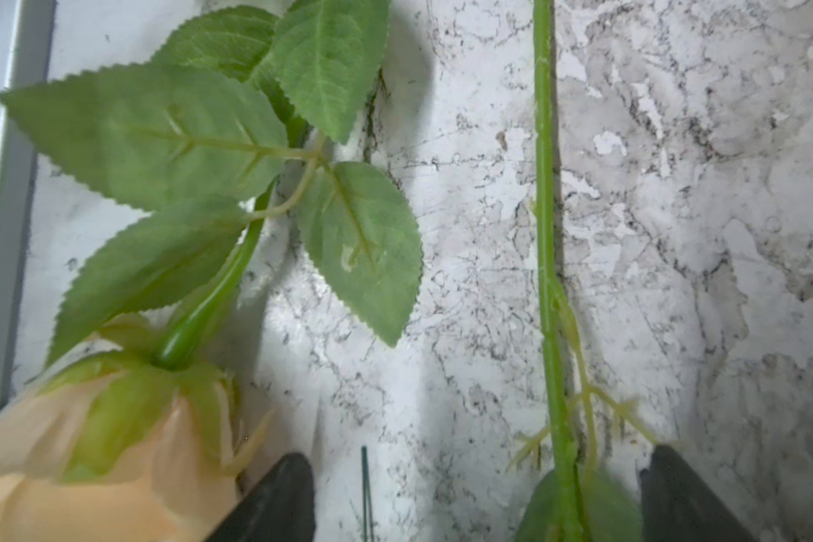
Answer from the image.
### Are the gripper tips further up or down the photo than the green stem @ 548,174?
down

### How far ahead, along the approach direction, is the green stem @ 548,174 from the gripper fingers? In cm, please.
6.9

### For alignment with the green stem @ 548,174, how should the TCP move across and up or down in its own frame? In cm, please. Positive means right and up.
[2.1, 3.6]

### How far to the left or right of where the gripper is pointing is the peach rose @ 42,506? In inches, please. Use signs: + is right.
-3.2

